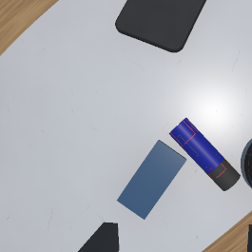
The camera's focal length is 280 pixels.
Along the viewing direction, how far away is the block @ (151, 179)? Use a full sentence.

The block @ (151, 179) sits 228 mm from the camera.

Tell me the distance from the camera to the battery @ (204, 154). Use a full sentence.

The range from the camera to the battery @ (204, 154) is 218 mm.

Which one is farther, camera-wise: point (203, 158) or point (133, 79)? Use a full sentence.

When point (203, 158) and point (133, 79) are compared by camera distance, the farther is point (133, 79).

Tell me how far it is between the block @ (151, 179) and the battery @ (204, 154). Use a full sentence.

The 3D distance between the block @ (151, 179) and the battery @ (204, 154) comes to 49 mm.

What is the true 3D distance from point (203, 158) to point (61, 136)? Use a full sentence.

Measured in 3D, the distance from point (203, 158) to point (61, 136) is 137 mm.

